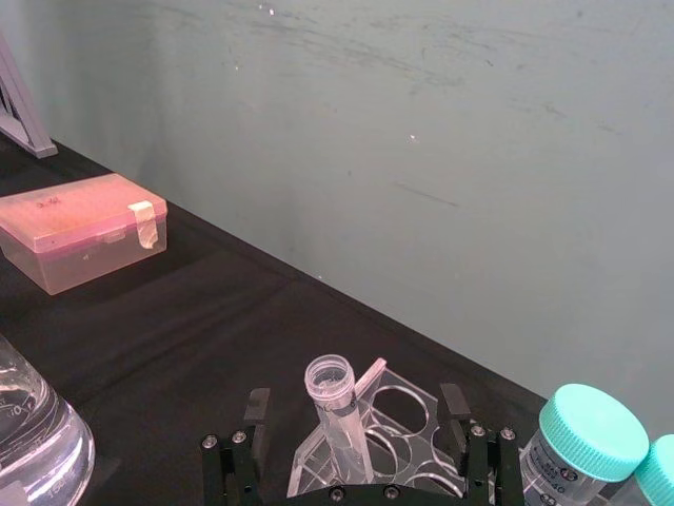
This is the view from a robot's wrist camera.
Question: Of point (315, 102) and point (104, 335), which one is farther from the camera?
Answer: Point (315, 102).

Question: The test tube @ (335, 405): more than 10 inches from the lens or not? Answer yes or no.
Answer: No.

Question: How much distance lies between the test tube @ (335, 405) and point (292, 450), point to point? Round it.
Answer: Around 5 inches.

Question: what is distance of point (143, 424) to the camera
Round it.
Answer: Around 10 inches.

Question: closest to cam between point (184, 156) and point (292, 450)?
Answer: Point (292, 450).

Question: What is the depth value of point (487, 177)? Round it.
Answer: Around 25 inches.

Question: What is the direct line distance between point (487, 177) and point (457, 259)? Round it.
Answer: Around 6 inches.

